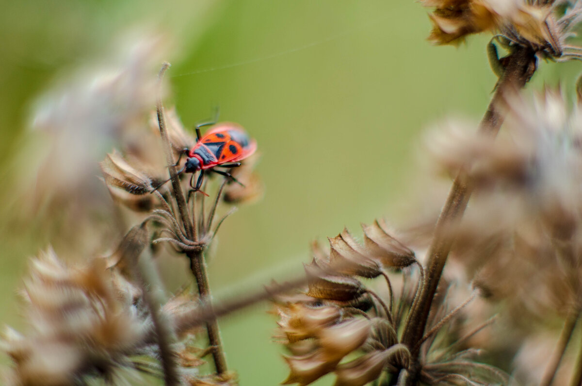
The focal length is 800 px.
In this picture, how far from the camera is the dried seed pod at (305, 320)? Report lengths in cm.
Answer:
8.7
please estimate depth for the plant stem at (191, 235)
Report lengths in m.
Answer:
0.097
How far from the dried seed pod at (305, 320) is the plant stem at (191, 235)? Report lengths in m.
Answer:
0.019
